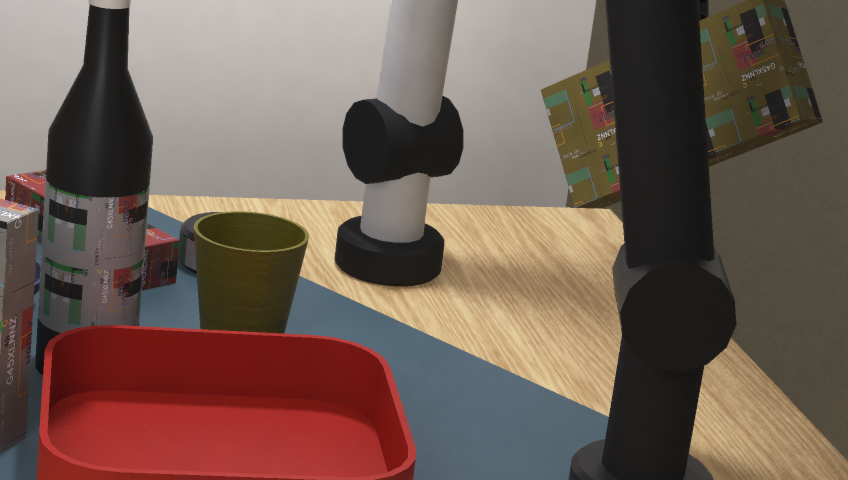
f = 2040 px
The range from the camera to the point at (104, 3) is five feet.
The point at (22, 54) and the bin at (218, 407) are two feet apart.
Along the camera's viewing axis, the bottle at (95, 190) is five feet out.
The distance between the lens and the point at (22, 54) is seven feet.
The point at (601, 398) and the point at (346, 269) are one foot apart.
